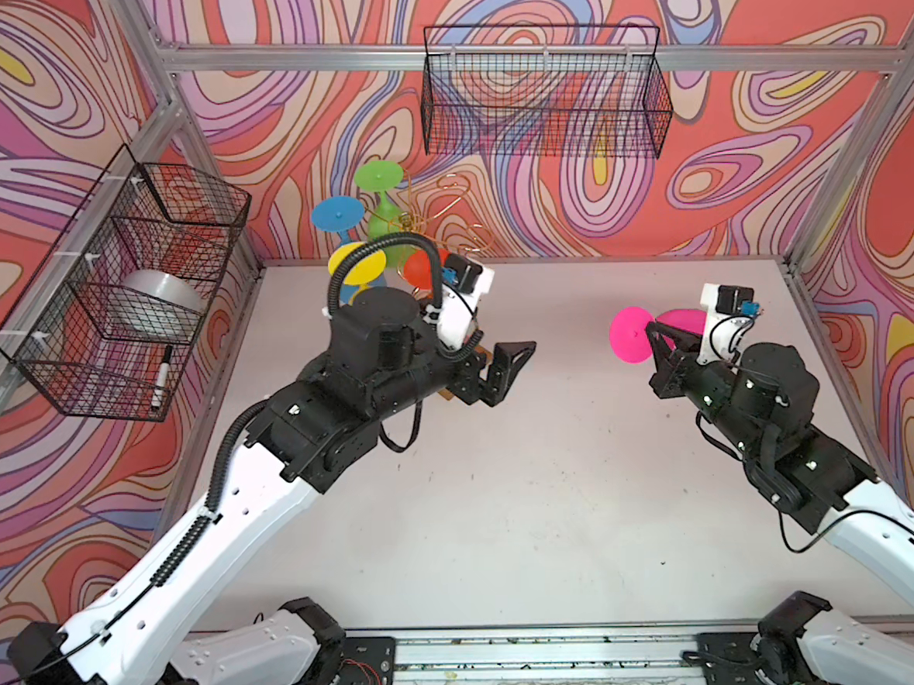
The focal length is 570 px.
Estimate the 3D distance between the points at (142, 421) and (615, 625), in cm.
67.5
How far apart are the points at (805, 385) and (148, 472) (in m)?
0.937
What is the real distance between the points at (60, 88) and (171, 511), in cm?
64.1
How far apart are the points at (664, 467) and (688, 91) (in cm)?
65.4
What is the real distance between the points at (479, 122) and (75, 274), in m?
0.669
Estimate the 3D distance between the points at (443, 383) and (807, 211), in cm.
99.3
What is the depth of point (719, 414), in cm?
61.1
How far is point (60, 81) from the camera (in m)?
0.732
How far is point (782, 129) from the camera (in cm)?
106.4
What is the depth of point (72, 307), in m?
0.696
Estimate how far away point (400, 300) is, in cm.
49.5
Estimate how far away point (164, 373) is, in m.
0.744
